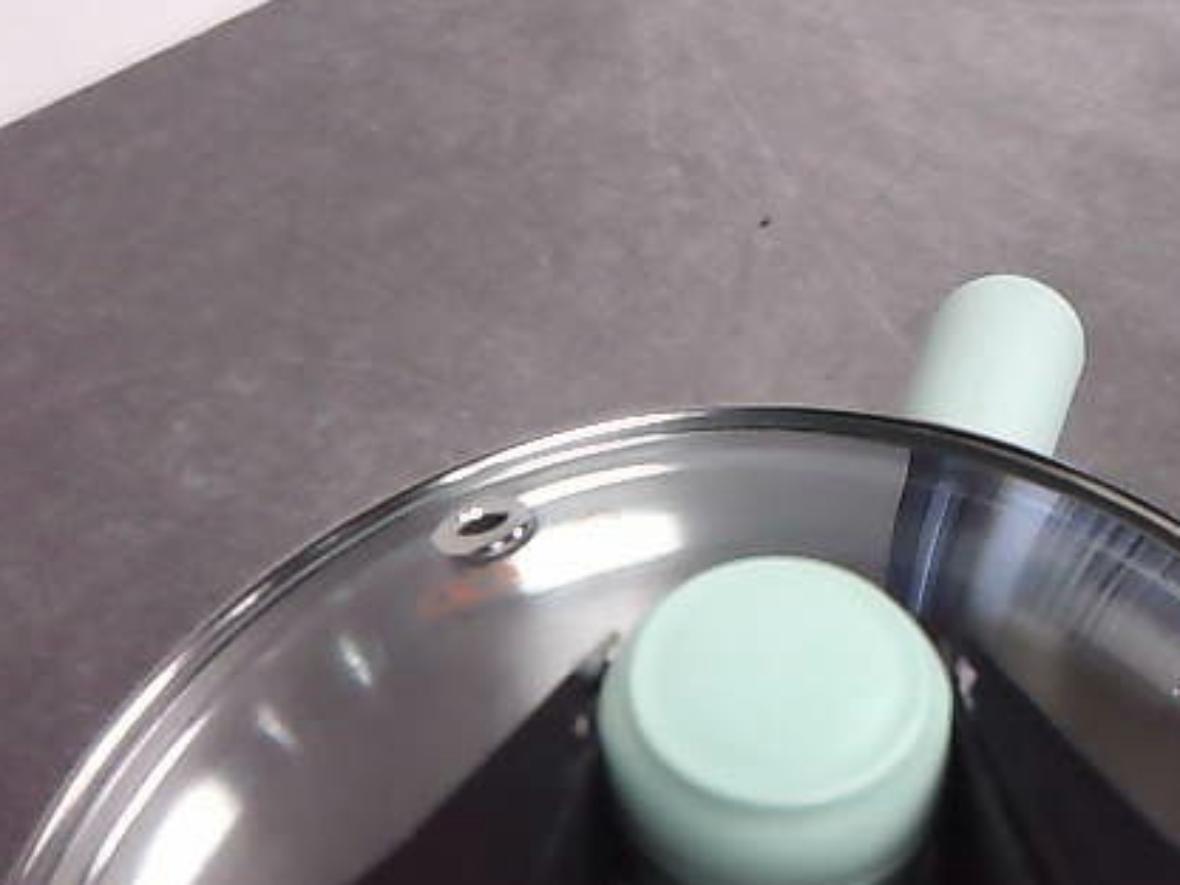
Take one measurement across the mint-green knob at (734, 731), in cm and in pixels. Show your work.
Physical span: about 2.7 cm
Endpoints: (602, 731), (945, 731)
Span in pixels = 945 - 602 = 343 px
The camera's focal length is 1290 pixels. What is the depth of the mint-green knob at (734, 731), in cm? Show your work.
Depth = focal length * physical span / span in pixels = 1290 * 2.7 / 343 = 10.2 cm
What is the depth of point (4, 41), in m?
0.51
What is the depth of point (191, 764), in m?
0.15
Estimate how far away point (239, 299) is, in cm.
44.2
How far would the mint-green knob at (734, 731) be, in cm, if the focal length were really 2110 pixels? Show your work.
Depth = focal length * physical span / span in pixels = 2110 * 2.7 / 343 = 16.6 cm
